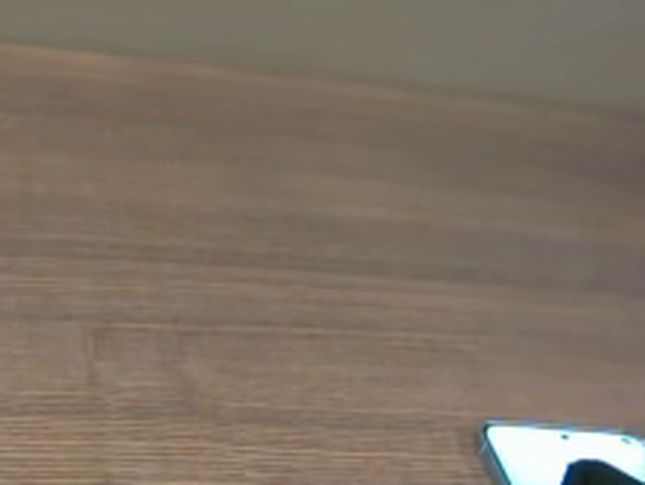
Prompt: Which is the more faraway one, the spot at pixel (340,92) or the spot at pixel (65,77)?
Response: The spot at pixel (340,92) is more distant.

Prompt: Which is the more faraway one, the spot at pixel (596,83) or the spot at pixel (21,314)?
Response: The spot at pixel (596,83) is more distant.

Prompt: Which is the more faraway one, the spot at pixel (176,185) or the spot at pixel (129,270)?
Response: The spot at pixel (176,185) is more distant.

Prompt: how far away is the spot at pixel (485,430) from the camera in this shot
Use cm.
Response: Around 40 cm.

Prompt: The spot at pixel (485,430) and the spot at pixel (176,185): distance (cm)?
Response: approx 20 cm

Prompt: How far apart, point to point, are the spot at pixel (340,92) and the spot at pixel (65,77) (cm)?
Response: I'd say 19 cm.

